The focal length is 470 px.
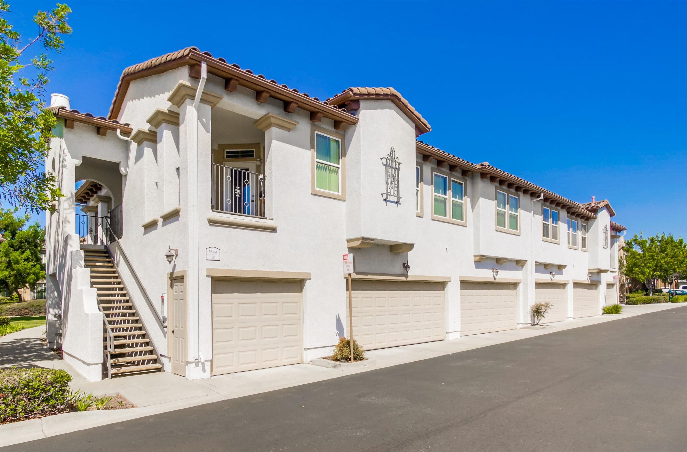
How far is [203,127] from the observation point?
10086 millimetres

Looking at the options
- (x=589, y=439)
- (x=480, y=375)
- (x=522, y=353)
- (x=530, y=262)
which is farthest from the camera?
(x=530, y=262)

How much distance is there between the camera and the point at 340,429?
6.28 m

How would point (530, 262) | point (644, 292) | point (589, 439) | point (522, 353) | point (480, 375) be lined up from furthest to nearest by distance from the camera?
point (644, 292), point (530, 262), point (522, 353), point (480, 375), point (589, 439)

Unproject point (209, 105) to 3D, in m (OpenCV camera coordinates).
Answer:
(-2.92, -2.62, 10.23)

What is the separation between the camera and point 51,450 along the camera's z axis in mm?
5645

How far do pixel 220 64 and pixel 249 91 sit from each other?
114 centimetres

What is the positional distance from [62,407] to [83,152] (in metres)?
7.99

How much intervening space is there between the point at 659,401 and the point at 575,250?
19.6m

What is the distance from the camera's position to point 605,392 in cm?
812

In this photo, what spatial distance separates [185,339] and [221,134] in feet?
19.3

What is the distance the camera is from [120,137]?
13.0 metres

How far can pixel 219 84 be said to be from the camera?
10406mm

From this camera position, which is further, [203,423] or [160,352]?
[160,352]

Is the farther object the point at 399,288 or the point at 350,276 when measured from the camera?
the point at 399,288

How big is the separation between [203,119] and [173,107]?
45.3 inches

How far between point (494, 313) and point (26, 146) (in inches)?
646

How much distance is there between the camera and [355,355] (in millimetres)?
11258

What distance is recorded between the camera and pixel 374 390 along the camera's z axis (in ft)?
27.9

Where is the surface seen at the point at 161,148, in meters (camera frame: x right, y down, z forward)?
(-4.36, -1.85, 11.18)

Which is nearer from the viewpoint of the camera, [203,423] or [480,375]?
[203,423]

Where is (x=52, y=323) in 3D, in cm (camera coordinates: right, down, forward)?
(-867, 289, 1395)

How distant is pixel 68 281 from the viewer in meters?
11.8
